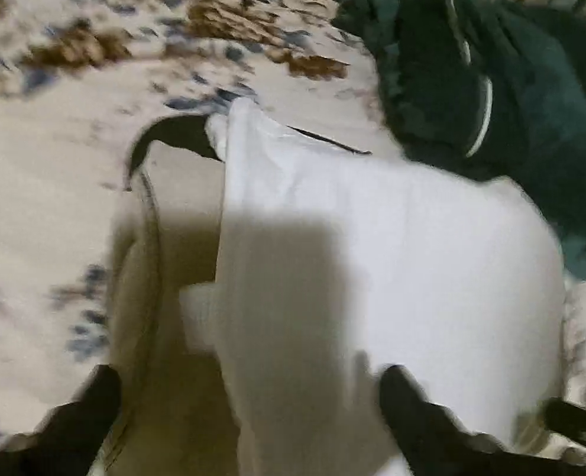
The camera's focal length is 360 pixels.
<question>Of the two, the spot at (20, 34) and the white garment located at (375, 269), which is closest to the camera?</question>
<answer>The white garment located at (375, 269).</answer>
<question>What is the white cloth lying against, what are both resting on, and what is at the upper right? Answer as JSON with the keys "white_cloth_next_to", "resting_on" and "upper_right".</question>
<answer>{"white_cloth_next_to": "beige cloth item", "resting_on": "patterned bedding", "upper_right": "dark green fabric"}</answer>
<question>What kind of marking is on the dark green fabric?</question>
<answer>A thin pale stripe</answer>
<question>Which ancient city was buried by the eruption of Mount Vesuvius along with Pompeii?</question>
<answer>Herculaneum</answer>
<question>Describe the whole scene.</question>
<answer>A white cloth lies partly over a beige cloth item on a cream surface with a blue and brown floral pattern. Dark green fabric with a pale stripe is at the upper right. Blurry dark gripper parts show along the bottom, and a shadow falls across the cloths.</answer>
